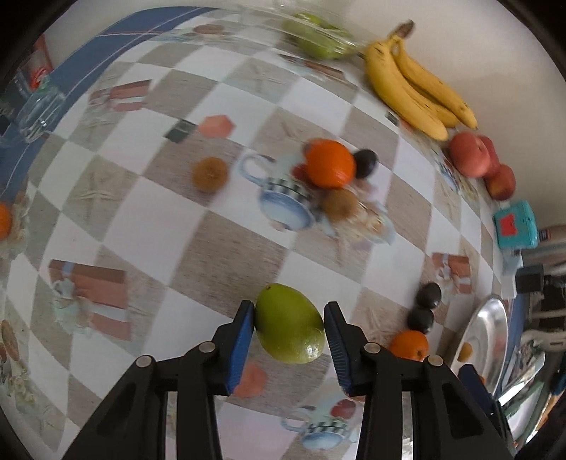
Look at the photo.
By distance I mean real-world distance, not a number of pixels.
The direct distance between point (178, 281) and point (337, 144) works out to 152 millimeters.
Point (366, 303) sits 168 millimeters from the camera.
The range from the camera to point (384, 403) is 46 millimeters.
